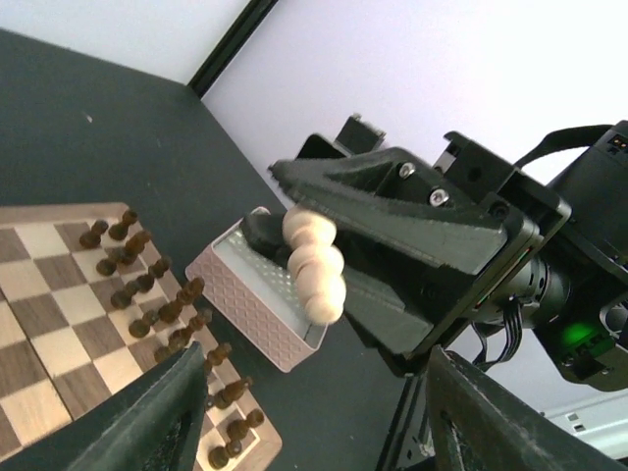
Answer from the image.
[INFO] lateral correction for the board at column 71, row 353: left
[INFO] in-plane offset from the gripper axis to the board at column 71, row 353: left: 17.3 cm, down: 11.6 cm
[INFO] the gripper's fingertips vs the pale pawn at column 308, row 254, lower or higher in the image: lower
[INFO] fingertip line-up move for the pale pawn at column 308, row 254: left: 0.3 cm, up: 2.3 cm
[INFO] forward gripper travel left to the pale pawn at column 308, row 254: 1.9 cm
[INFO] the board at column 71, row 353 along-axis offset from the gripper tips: 13.0 cm
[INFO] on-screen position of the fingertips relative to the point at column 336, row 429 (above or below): above
